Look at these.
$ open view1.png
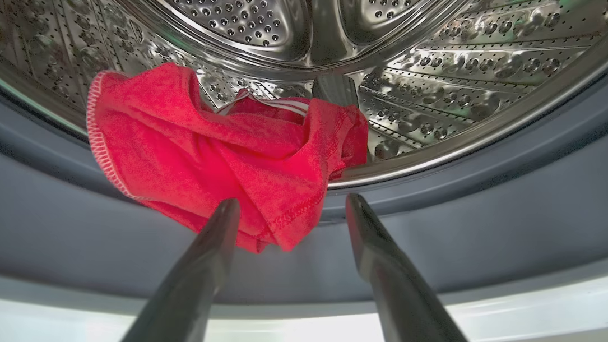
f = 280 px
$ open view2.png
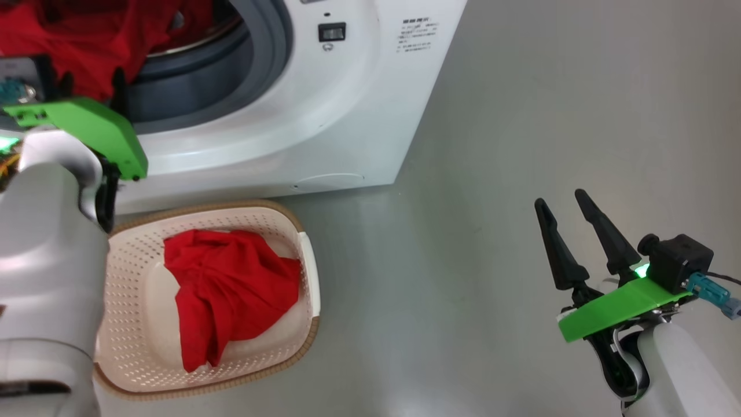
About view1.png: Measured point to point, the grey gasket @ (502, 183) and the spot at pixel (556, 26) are 20.6 cm apart.
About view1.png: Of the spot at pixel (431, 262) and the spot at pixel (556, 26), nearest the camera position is the spot at pixel (431, 262).
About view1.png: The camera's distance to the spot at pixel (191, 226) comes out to 15.7 cm.
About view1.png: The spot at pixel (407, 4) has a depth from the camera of 35.0 cm.
